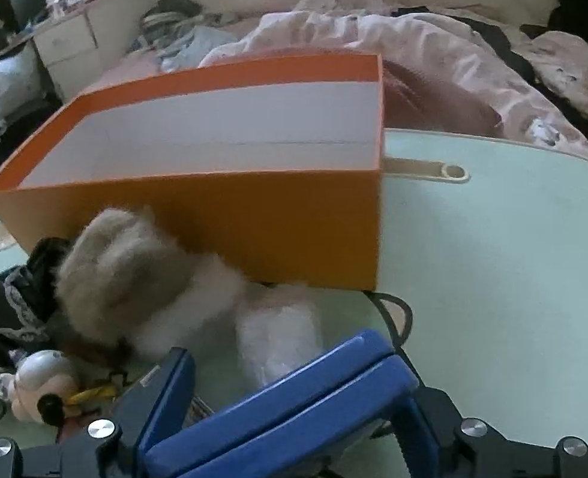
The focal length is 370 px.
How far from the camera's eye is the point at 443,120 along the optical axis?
28.2 centimetres

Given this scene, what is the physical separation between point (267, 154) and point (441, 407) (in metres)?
0.197

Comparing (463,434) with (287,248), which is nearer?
(463,434)

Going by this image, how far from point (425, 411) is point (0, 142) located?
1.737 m

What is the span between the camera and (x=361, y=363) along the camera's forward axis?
0.084 m

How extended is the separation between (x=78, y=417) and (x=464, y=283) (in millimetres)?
181

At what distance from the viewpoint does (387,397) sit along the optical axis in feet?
0.257

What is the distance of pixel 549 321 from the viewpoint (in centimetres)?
13.5

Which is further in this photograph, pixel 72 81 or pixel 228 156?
pixel 72 81

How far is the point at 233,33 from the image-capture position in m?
1.116

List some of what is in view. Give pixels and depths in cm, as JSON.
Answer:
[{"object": "blue case", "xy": [286, 435], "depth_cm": 7.1}]

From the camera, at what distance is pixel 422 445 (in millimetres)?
74

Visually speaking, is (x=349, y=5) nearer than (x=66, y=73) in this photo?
Yes

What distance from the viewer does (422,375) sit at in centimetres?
13.1

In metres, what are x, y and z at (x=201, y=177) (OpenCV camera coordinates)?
(-0.033, -0.022, 0.127)

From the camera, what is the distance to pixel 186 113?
0.245 meters

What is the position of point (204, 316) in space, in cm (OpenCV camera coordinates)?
(-3.4, 2.9, 13.5)

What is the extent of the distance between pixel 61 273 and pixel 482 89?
19.88 inches
